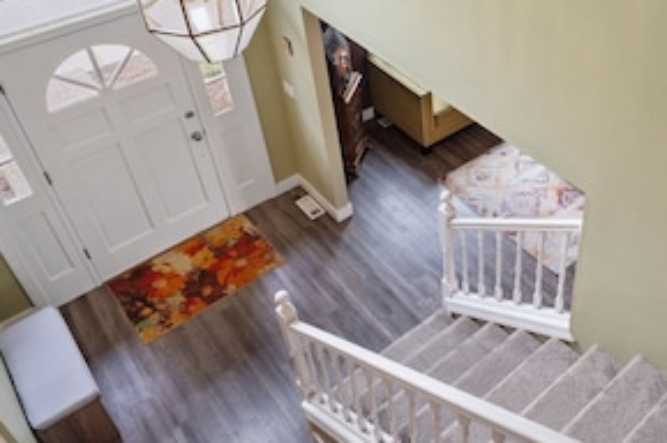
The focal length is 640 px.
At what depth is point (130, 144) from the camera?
4.72 metres

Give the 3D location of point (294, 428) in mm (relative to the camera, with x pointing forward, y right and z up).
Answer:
(4067, -166, -1150)

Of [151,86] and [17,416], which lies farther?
[151,86]

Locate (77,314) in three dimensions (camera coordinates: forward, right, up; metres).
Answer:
(4.99, -1.63, -0.57)

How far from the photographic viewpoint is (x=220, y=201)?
17.3ft

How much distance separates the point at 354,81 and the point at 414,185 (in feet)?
3.33

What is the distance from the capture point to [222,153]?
16.6 feet

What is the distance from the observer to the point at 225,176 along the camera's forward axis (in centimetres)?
517

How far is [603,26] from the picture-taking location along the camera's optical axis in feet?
6.13

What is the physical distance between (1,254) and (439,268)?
2774mm

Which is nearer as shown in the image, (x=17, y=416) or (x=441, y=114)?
(x=17, y=416)

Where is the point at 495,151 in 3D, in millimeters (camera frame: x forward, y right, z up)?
(5683, 1487, 639)

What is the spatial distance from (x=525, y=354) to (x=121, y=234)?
9.92 feet

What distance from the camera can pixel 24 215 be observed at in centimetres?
460

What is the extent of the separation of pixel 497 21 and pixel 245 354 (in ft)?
9.51

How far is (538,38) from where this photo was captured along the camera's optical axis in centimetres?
217

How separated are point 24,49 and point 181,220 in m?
1.65

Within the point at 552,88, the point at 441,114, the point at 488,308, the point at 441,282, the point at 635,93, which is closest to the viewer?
the point at 635,93

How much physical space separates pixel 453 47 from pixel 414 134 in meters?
3.07

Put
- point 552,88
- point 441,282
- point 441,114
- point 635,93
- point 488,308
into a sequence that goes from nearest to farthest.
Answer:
point 635,93
point 552,88
point 488,308
point 441,282
point 441,114

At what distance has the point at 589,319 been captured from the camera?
281 centimetres

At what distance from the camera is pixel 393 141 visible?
587cm
